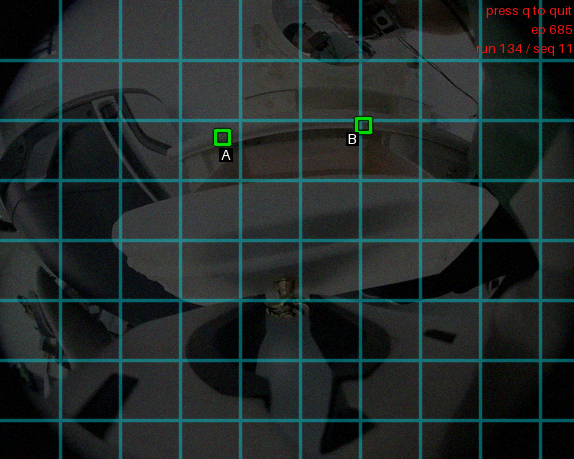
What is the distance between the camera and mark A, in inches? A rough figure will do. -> 8 in
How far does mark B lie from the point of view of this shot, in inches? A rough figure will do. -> 7 in
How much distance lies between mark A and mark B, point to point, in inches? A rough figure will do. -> 10 in
